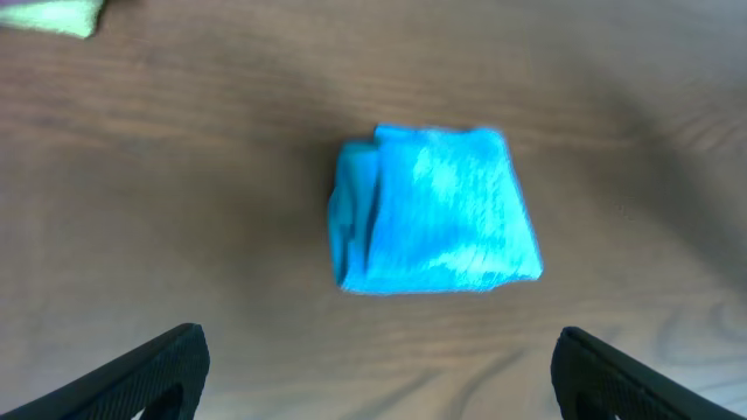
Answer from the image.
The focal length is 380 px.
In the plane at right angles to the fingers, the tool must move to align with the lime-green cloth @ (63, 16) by 211 millimeters to the left and 78 millimeters up.
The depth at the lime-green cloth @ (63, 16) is 253 millimeters.
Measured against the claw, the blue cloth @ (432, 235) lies right.
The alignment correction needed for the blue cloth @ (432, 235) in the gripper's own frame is 40 millimeters to the right and 63 millimeters down.
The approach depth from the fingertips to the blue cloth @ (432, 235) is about 165 millimeters.
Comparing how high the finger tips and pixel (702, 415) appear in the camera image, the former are higher.
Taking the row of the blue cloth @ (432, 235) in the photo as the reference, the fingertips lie below it.
